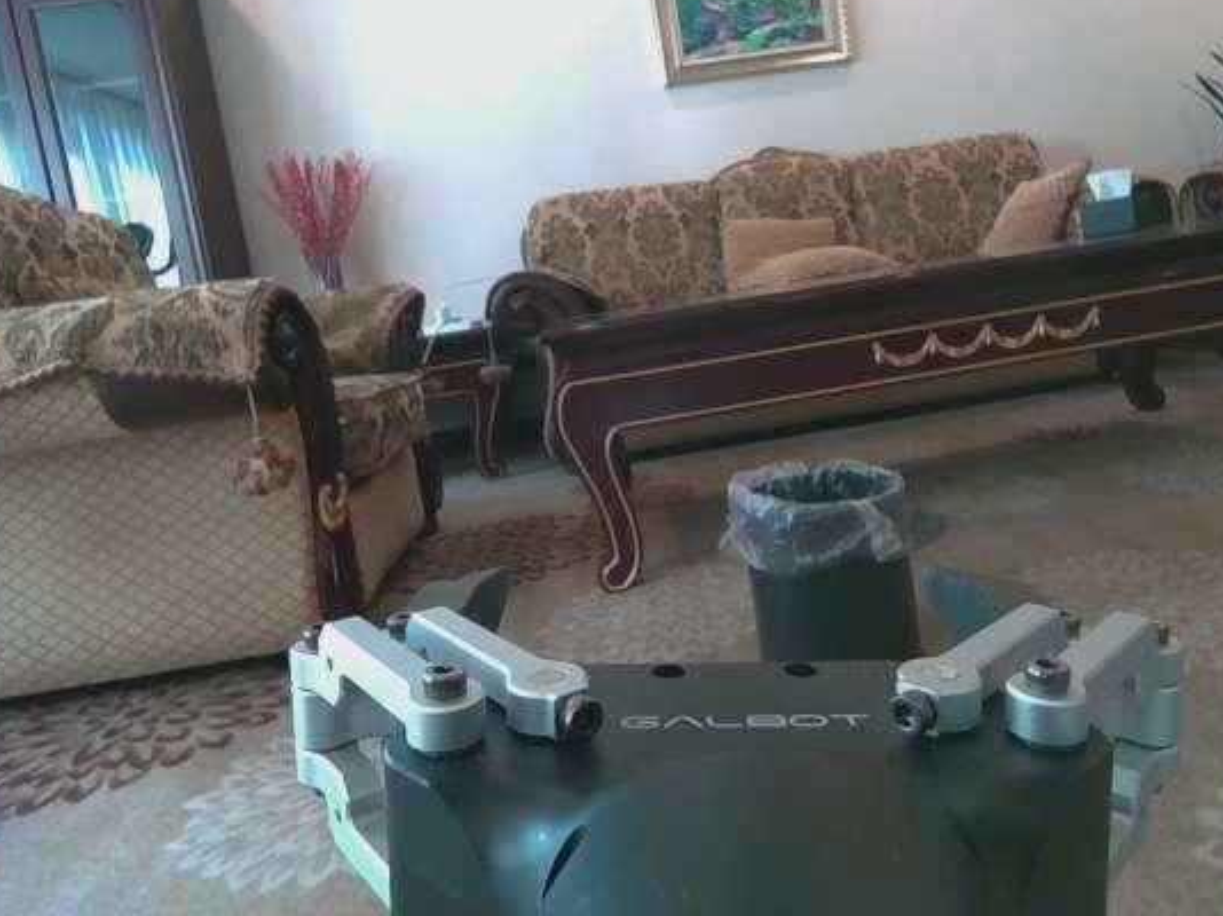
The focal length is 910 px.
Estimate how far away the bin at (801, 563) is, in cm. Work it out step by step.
Real size: about 20.2 cm
Edges: (744, 568), (907, 556)
Size in the image = sqrt((907 - 744)^2 + (568 - 556)^2) = 163 px
Depth = focal length * real size / size in the image = 910 * 20.2 / 163 = 112.8 cm
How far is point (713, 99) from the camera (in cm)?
373.2
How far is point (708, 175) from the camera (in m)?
3.758
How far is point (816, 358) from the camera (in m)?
1.699
